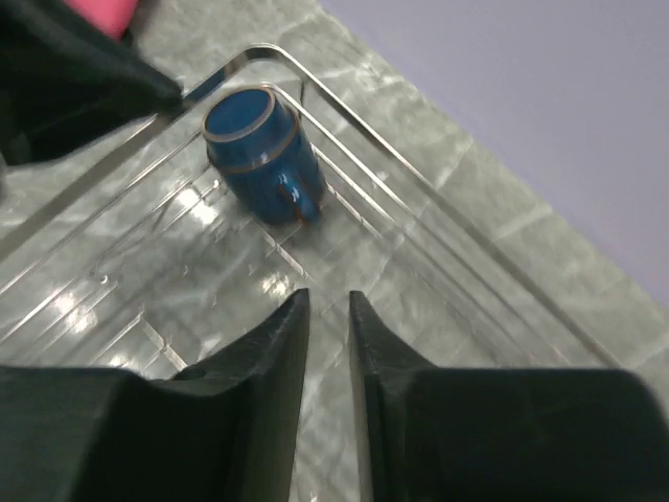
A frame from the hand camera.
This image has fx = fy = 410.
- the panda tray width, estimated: no panda tray in view
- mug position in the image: x=257, y=147
